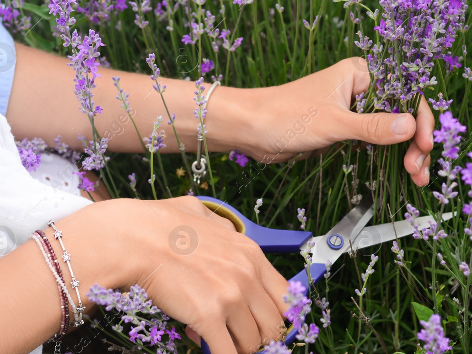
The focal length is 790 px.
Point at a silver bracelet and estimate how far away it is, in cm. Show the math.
Position in the image: (71, 273)
Edge pixels: (54, 221), (83, 323)
Apparent size = sqrt((83 - 54)^2 + (323 - 221)^2) = 106 px
Physical size ≈ 6.9 cm
Depth = focal length * physical size / apparent size = 790 * 6.9 / 106 = 51.4 cm
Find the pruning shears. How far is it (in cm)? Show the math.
Position in the image: (322, 245)
Edge pixels: (201, 340), (452, 212)
Apparent size = sqrt((452 - 201)^2 + (340 - 212)^2) = 282 px
Physical size ≈ 20.9 cm
Depth = focal length * physical size / apparent size = 790 * 20.9 / 282 = 58.5 cm
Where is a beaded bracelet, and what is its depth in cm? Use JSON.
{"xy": [62, 300], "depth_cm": 51.2}
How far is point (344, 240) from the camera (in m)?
0.584
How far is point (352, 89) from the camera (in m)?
0.590
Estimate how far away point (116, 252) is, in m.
0.520
